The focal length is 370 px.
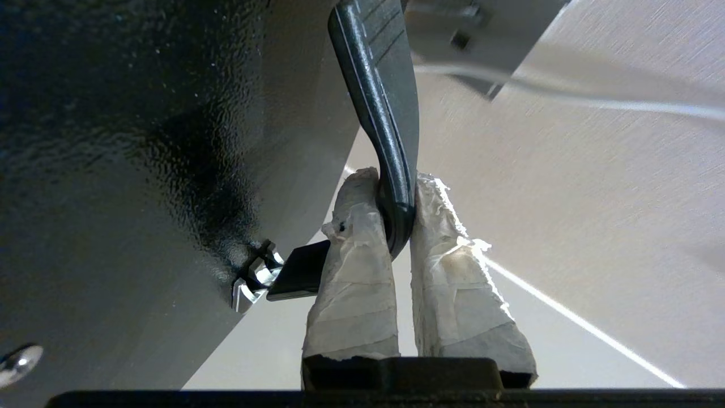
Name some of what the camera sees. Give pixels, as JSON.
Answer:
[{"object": "case", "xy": [141, 141]}, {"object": "metal clip", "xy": [255, 277]}]

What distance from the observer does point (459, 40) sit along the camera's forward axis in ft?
0.916

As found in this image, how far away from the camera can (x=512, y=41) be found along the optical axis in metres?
0.254
